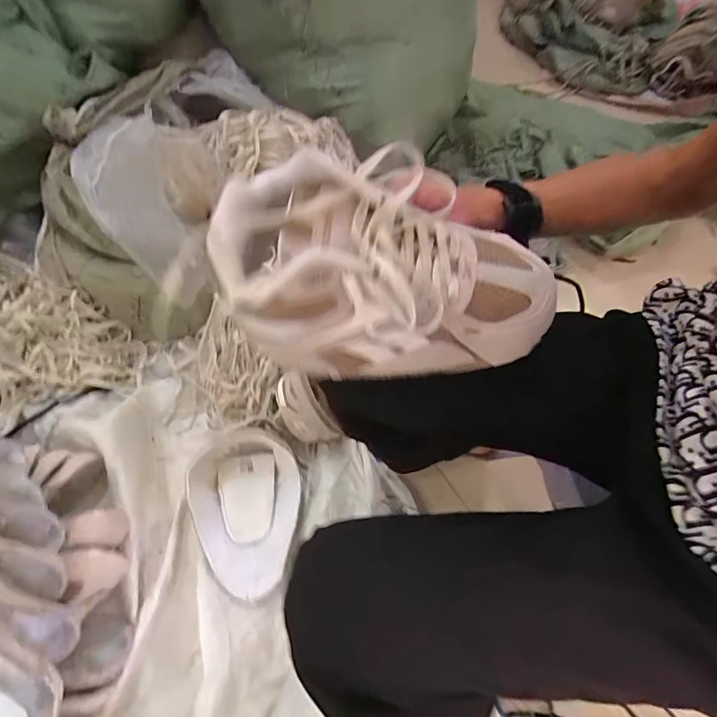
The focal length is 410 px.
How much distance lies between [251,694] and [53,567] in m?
0.298

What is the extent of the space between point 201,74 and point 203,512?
2.770 feet

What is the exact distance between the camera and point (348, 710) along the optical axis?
264mm

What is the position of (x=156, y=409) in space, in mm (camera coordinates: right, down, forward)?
(-353, 88, 724)

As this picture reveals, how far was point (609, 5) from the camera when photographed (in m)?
1.313

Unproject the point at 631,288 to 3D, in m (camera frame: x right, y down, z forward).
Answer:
(0.622, -0.159, 0.945)

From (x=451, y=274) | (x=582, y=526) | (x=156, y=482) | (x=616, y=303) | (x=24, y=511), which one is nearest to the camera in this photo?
(x=451, y=274)

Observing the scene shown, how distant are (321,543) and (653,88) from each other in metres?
1.532

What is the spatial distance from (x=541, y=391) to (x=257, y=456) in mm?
461

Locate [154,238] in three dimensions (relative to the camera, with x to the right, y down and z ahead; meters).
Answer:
(-0.319, -0.189, 0.650)

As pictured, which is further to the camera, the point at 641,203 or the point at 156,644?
the point at 156,644

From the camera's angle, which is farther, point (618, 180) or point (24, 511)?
point (24, 511)

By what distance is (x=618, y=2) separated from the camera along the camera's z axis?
1.310m

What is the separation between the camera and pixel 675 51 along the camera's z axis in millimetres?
1162

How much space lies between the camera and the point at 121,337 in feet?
2.557

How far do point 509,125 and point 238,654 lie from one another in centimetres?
127.9

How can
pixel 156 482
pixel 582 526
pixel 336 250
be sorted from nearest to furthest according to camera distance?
pixel 336 250 < pixel 582 526 < pixel 156 482

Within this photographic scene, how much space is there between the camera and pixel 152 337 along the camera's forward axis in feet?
2.565

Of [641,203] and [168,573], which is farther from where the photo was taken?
[168,573]

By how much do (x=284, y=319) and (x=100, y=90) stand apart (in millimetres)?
949

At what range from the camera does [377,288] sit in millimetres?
251

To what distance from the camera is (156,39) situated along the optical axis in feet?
2.993

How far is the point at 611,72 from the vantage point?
123.6 cm
